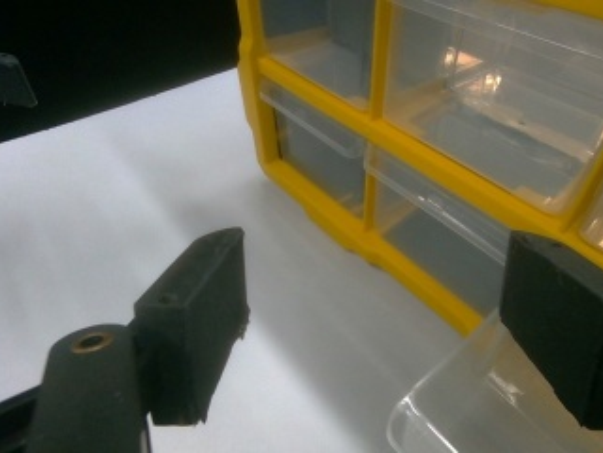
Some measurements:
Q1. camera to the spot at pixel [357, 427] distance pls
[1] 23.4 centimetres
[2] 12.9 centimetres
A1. 1

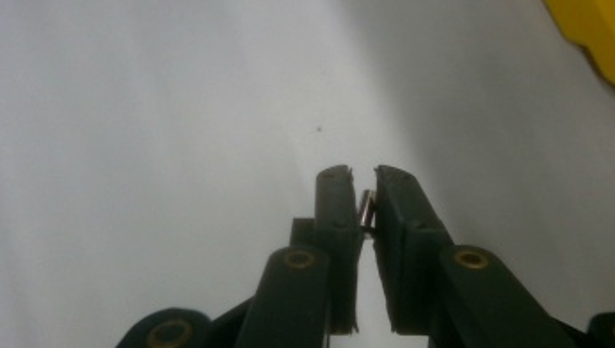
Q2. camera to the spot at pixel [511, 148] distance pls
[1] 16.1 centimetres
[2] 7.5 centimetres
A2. 1

